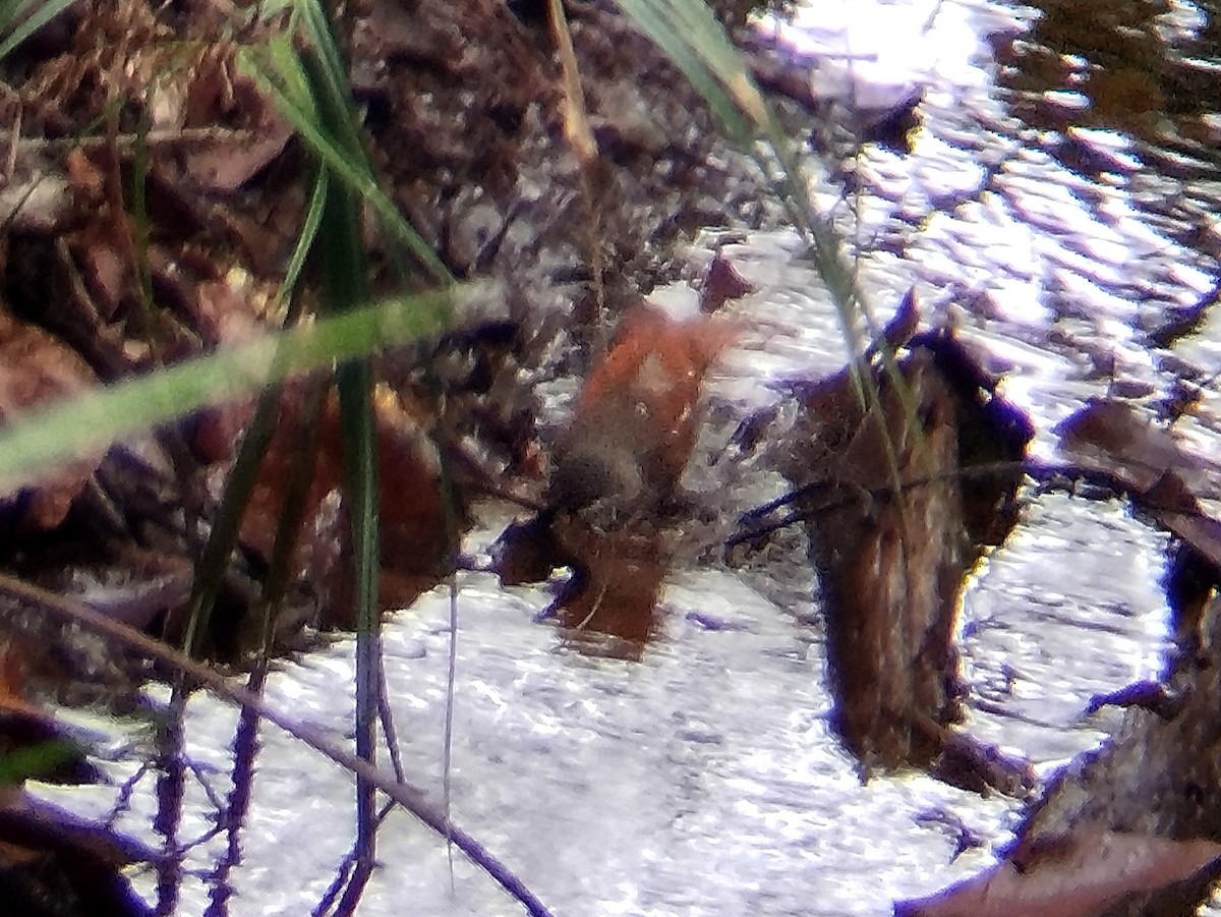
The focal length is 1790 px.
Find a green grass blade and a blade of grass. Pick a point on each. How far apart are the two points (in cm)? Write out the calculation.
Green grass blade: pixel (334, 153), depth: about 56.4 cm
Blade of grass: pixel (248, 451), depth: about 59.0 cm
Gap in the image plane: about 9.9 cm
Depth gap = 59.0 - 56.4 = 2.6 cm
Distance = sqrt(gap in the image plane^2 + depth gap^2) = sqrt(9.9^2 + 2.6^2) = 10.2 cm
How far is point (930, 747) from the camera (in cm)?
84.3
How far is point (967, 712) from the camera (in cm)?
86.4
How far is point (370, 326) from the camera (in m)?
0.46
